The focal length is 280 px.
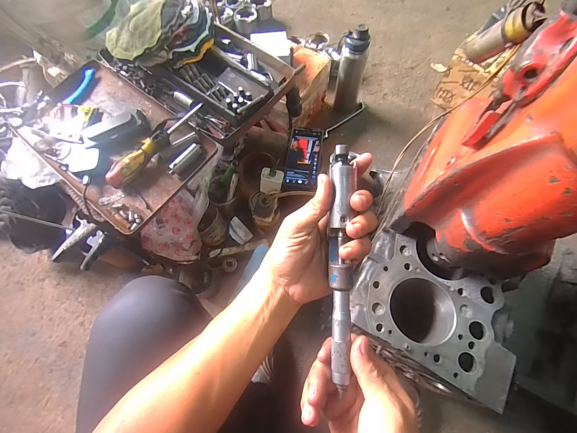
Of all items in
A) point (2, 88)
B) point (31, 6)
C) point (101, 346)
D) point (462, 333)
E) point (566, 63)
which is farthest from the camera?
point (2, 88)

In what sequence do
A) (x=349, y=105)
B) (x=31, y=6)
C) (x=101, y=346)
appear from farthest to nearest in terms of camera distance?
(x=349, y=105) > (x=31, y=6) > (x=101, y=346)

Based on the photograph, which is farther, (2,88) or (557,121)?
(2,88)

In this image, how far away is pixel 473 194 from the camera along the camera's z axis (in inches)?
12.00

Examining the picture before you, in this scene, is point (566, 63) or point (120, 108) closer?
point (566, 63)

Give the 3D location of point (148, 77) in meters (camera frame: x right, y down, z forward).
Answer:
(-0.271, -0.269, 0.533)

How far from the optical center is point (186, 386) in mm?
246

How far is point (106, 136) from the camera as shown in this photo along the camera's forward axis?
1.562 ft

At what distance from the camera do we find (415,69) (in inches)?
41.09

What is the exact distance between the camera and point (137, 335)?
0.30m

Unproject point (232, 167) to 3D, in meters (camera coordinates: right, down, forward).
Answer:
(-0.144, -0.126, 0.705)

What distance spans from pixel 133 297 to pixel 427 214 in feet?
1.26

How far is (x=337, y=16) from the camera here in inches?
46.24

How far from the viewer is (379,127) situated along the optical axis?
3.075 feet

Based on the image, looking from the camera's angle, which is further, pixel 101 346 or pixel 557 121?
pixel 101 346

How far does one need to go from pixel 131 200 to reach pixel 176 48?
28.0 cm

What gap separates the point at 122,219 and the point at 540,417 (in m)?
0.92

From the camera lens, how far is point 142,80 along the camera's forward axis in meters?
0.53

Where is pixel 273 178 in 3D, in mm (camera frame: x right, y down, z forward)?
(-31, -81, 590)

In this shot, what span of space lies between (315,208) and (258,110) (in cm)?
30.7

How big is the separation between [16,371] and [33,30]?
0.76 metres

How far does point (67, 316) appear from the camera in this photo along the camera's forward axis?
0.72 meters

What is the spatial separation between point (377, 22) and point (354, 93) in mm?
497
